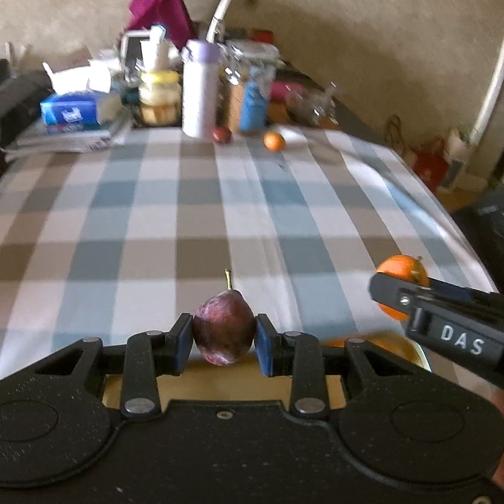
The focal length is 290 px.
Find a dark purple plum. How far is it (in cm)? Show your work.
Position in the image: (222, 328)
Endpoints: (197, 346), (252, 311)
Apparent size = √((252 - 197)² + (346 - 311)²) = 65 px
Actual size ≈ 3.2 cm
Depth = focal length · actual size / apparent size = 290 · 3.2 / 65 = 14.3 cm
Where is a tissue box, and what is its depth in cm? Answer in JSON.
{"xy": [76, 108], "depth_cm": 48.2}
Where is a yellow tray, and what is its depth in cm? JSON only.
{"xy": [413, 351], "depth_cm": 23.9}
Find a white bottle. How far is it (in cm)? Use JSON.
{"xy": [199, 90], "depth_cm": 45.8}
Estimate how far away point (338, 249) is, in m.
0.357
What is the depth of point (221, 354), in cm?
13.1
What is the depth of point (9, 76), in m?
1.062
